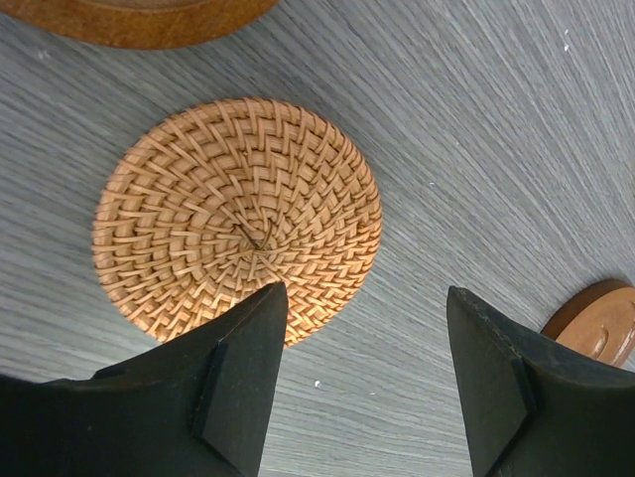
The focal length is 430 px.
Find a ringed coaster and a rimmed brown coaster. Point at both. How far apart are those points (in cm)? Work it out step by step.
Ringed coaster: pixel (240, 209), depth ≈ 14.0 cm
Rimmed brown coaster: pixel (596, 325), depth ≈ 29.0 cm
Difference in the image plane ≈ 20.8 cm
Depth difference = 29.0 - 14.0 = 15.0 cm
Total distance = √(difference in the image plane² + depth difference²) = √(20.8² + 15.0²) = 25.6 cm
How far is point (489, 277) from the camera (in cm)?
22.7
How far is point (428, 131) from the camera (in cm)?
16.9
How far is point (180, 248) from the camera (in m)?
0.138
